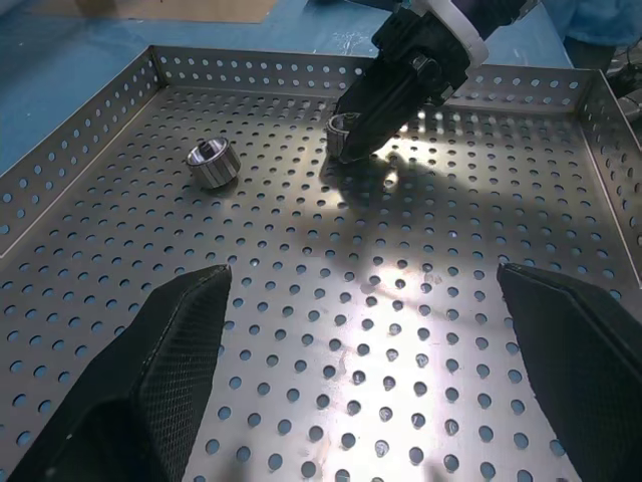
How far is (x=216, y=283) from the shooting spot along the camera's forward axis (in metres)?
0.091

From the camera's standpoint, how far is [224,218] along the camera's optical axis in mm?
266

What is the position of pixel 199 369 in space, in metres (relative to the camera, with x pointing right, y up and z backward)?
(-0.025, -0.025, -0.078)

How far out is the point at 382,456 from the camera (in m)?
0.168

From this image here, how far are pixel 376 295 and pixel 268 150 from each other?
0.158 m

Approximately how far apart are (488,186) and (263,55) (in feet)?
0.756

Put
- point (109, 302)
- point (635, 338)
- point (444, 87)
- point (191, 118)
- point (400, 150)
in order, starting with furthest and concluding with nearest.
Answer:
point (191, 118)
point (400, 150)
point (444, 87)
point (109, 302)
point (635, 338)

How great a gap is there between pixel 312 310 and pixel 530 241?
14.1 centimetres

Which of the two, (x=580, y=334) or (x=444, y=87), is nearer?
(x=580, y=334)

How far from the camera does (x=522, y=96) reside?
325 mm

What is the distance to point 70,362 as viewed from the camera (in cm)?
20.0

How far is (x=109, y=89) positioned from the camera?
12.54 inches

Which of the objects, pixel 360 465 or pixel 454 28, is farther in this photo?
pixel 454 28

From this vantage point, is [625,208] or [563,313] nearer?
[563,313]

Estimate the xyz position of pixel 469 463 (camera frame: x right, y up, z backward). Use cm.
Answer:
(6.2, -9.2, -16.4)

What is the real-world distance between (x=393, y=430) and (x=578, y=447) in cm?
11.5

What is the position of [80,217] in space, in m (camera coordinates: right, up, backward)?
(-0.167, 0.018, -0.269)

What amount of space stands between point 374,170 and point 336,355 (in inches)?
5.87

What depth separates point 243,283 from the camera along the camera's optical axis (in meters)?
0.231

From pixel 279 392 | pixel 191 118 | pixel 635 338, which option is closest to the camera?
pixel 635 338

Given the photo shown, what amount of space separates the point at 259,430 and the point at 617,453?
5.75 inches

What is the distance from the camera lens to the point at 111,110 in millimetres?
324

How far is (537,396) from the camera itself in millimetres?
83
